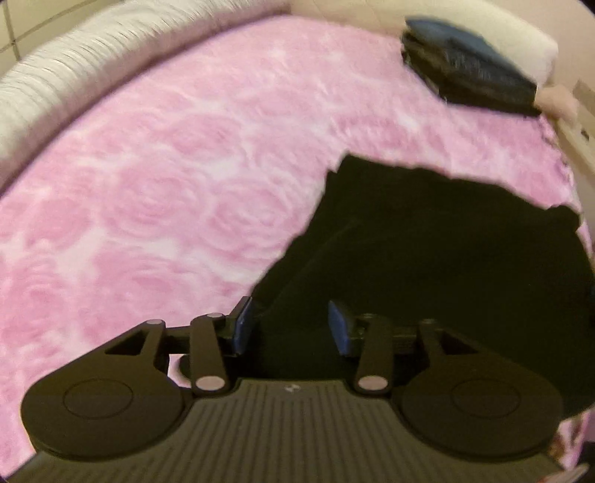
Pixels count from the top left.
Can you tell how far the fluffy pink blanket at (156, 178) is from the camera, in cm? 29.3 cm
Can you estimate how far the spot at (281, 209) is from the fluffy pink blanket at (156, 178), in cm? 15.9 cm
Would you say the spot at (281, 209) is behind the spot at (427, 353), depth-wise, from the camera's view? Yep
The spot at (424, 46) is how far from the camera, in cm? 43.2 cm
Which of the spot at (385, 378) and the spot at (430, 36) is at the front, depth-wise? The spot at (385, 378)
